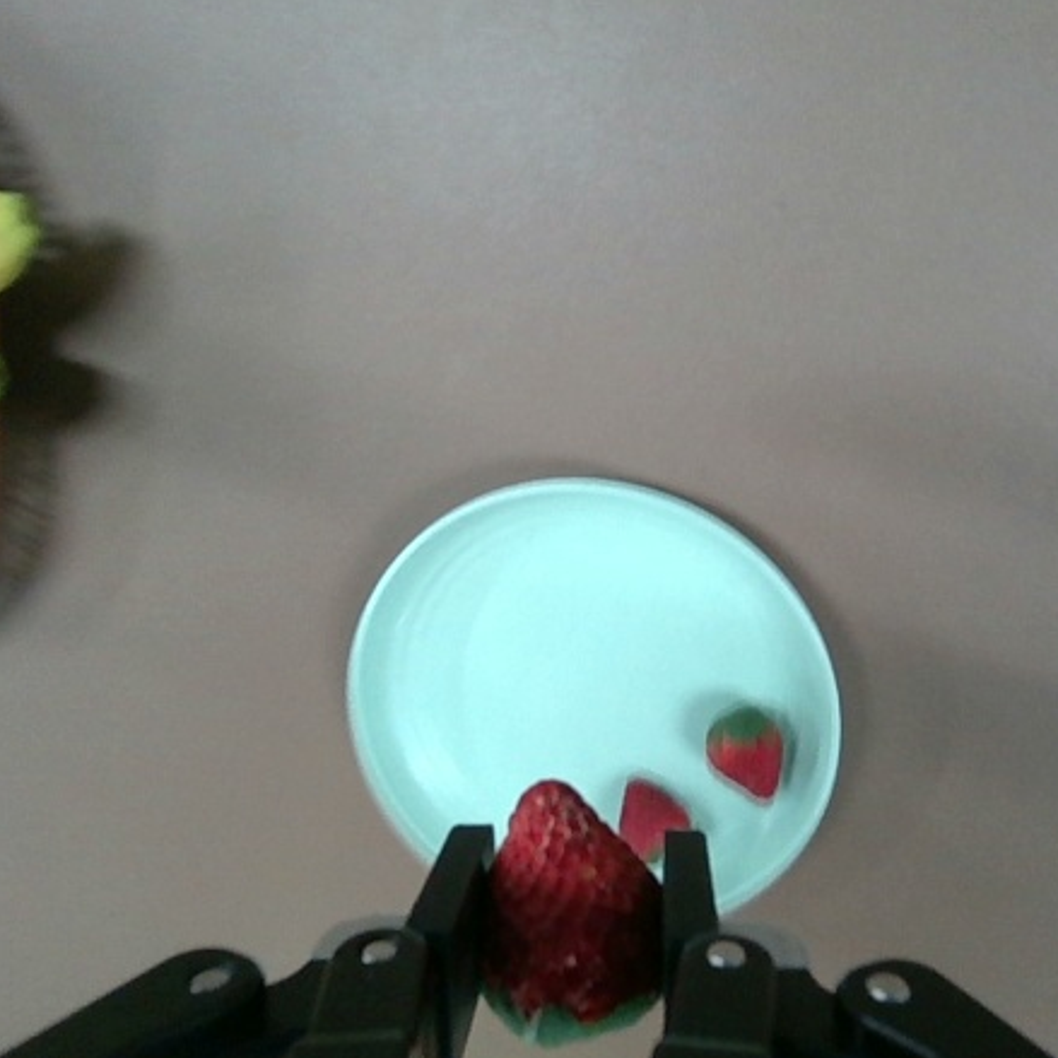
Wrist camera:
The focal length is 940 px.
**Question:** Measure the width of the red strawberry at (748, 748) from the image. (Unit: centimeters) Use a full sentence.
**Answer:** From the image, the width of the red strawberry at (748, 748) is estimated at 3.2 cm.

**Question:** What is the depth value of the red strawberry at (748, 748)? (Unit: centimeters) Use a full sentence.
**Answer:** The z-distance from the camera to the red strawberry at (748, 748) is 36.4 cm.

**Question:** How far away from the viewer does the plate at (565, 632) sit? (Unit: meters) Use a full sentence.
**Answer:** From the viewpoint of this photo, the plate at (565, 632) is 0.385 m away.

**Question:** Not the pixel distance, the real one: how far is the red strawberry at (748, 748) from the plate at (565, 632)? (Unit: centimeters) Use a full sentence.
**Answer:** Taking depth into account, the red strawberry at (748, 748) and the plate at (565, 632) are 8.7 cm apart.

